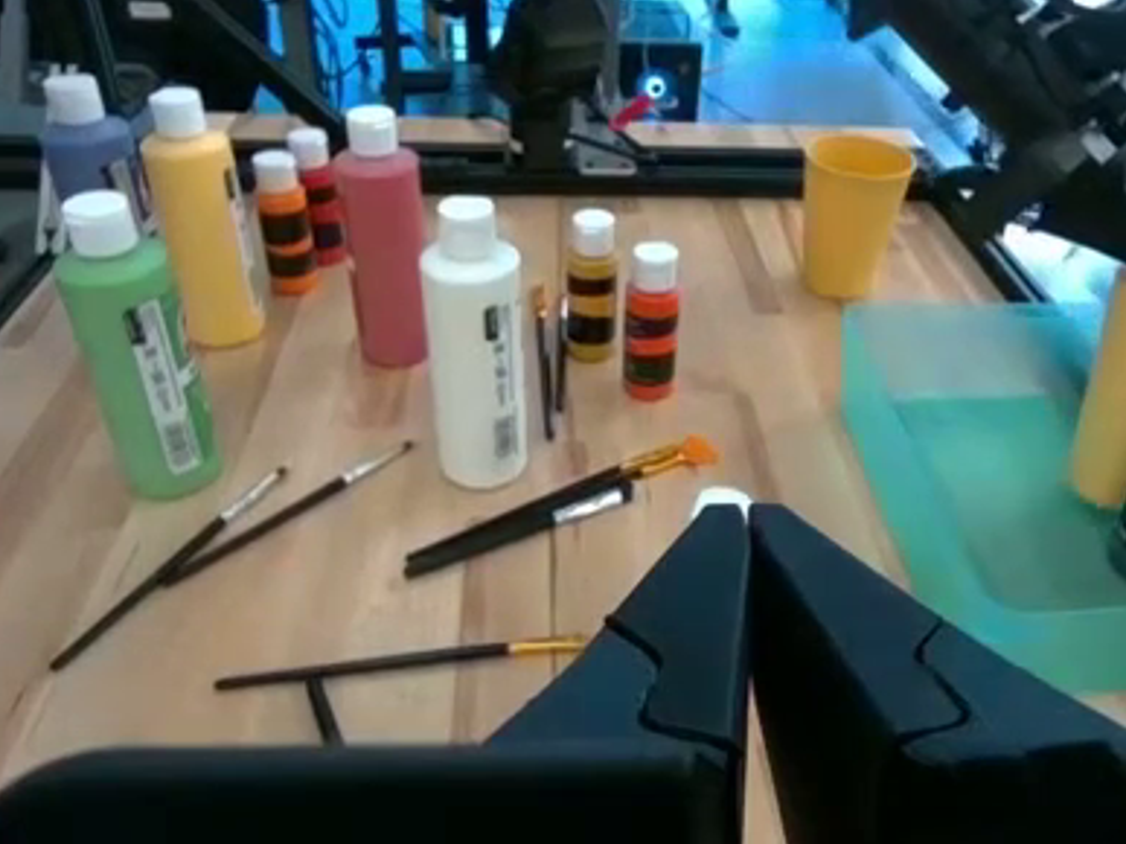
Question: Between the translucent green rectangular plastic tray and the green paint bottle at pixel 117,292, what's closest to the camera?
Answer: The green paint bottle

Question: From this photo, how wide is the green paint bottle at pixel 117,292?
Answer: 1.9 inches

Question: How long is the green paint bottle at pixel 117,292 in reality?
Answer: 6.4 inches

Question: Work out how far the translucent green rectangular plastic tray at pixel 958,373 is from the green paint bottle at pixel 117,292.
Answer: 19.0 inches

